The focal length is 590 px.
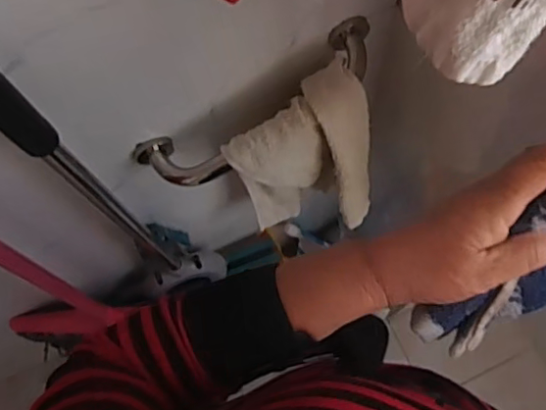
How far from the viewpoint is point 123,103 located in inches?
28.50

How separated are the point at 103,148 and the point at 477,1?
0.546m

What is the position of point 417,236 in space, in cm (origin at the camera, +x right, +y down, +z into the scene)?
(8.7, 1.9, 34.9)

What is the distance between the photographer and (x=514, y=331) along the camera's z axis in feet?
4.440

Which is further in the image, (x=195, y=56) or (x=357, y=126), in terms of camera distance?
(x=195, y=56)

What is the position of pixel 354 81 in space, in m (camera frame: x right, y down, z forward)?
(0.089, -0.135, 0.640)

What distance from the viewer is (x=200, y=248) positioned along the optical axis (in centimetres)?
110.8

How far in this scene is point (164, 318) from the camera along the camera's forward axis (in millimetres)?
395

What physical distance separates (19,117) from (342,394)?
357 millimetres

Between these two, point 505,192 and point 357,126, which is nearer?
point 505,192

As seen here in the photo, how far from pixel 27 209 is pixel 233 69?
32.4cm

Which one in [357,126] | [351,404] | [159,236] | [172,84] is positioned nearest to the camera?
[351,404]

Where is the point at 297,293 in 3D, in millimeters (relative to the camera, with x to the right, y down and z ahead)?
(16, 56, 373)

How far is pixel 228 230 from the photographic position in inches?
44.88

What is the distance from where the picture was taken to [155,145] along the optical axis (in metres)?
0.719

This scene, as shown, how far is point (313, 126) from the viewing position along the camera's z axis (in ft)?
2.157

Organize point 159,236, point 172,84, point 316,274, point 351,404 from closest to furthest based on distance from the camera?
point 351,404 → point 316,274 → point 172,84 → point 159,236

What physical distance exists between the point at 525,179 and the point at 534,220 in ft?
0.095

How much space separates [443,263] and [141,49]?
0.510 metres

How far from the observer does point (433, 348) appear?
4.327 ft

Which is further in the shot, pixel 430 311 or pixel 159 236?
pixel 159 236

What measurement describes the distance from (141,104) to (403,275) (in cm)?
48.9

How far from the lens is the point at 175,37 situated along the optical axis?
750 mm
